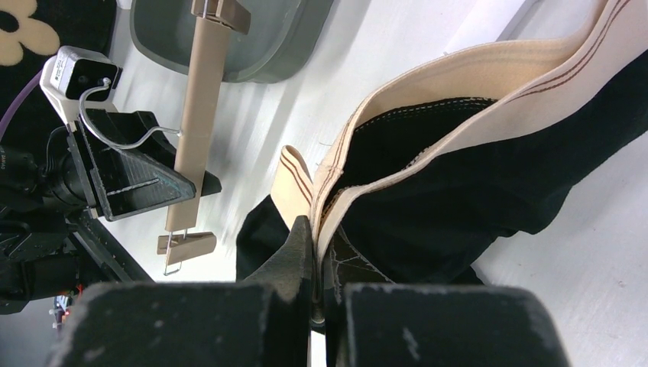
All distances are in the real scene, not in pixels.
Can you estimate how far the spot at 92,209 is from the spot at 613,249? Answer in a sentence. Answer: Measured point to point, the spot at 613,249 and the spot at 92,209 are 39.0 cm apart.
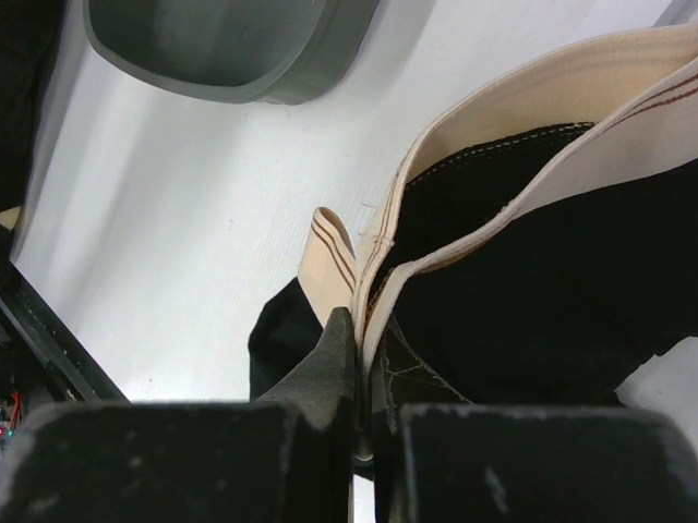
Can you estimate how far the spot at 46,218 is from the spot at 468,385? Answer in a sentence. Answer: Measured point to point, the spot at 468,385 and the spot at 46,218 are 49.6 cm apart.
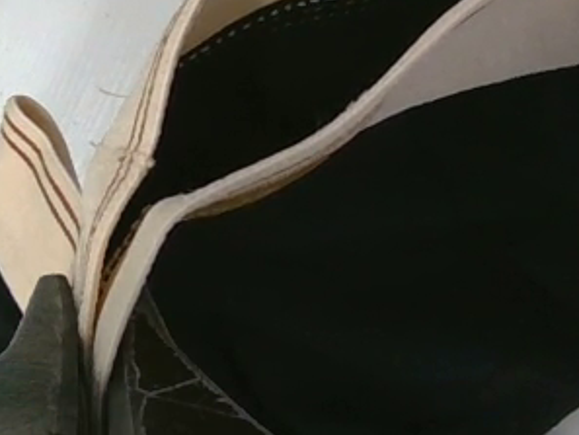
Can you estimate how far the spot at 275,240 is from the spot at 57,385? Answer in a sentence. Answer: Measured point to point, the spot at 57,385 and the spot at 275,240 are 13.5 cm apart.
